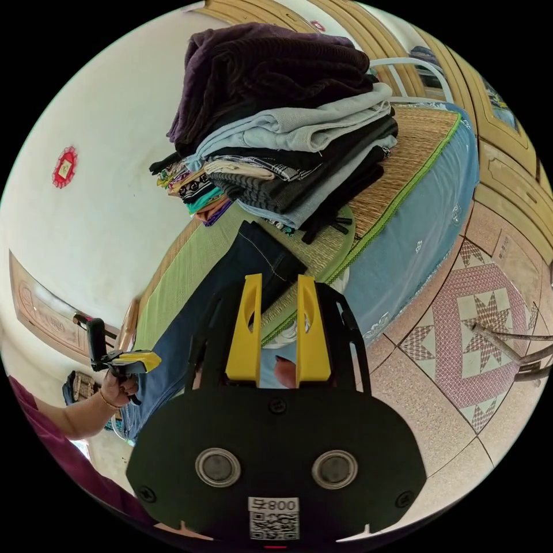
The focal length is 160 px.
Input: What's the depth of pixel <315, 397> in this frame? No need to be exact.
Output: around 0.05 m
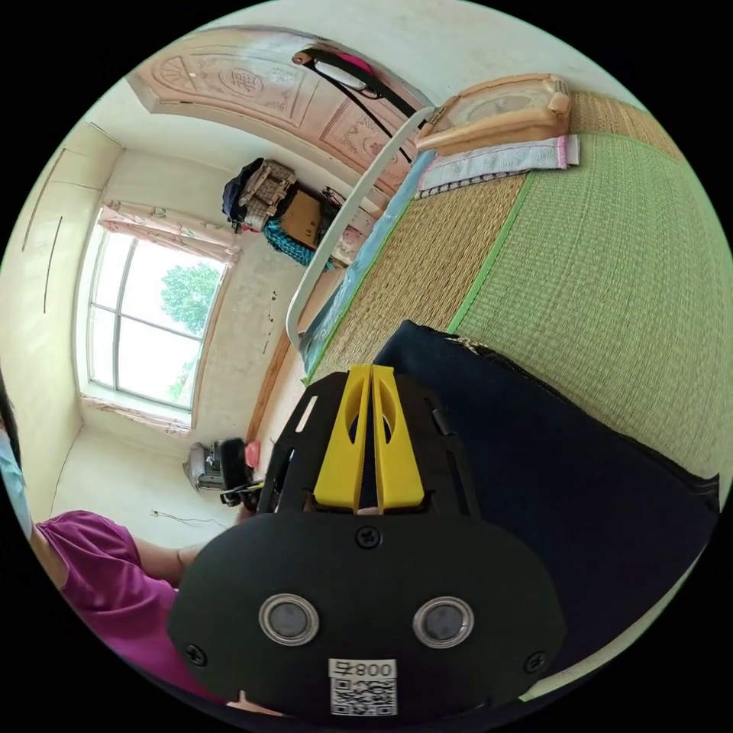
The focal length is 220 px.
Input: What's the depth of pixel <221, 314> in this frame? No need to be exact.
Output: around 2.67 m
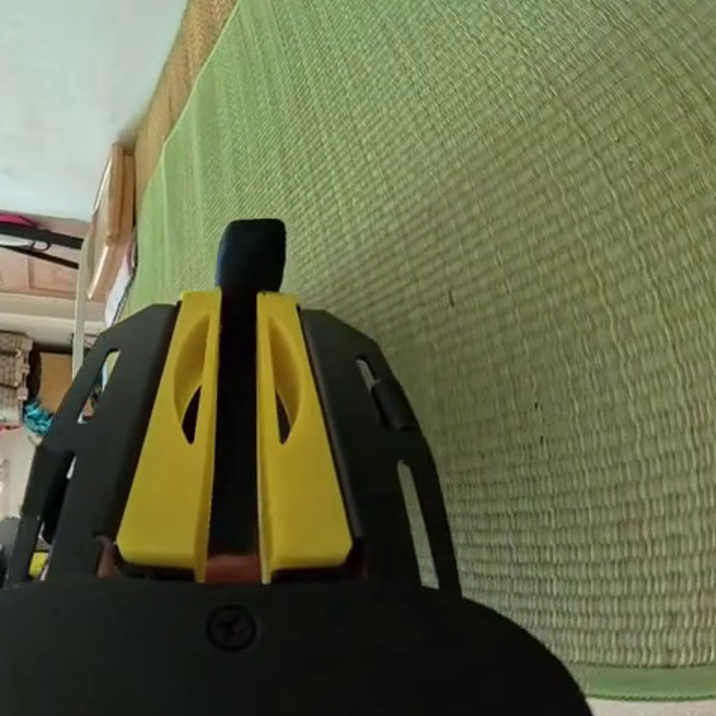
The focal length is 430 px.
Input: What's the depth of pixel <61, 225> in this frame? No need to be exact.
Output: around 1.50 m
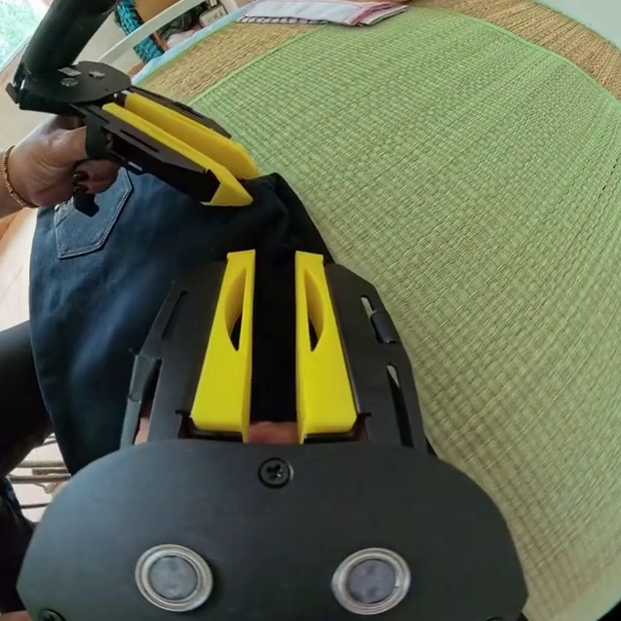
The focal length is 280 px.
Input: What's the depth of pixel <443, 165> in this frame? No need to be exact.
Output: around 0.24 m
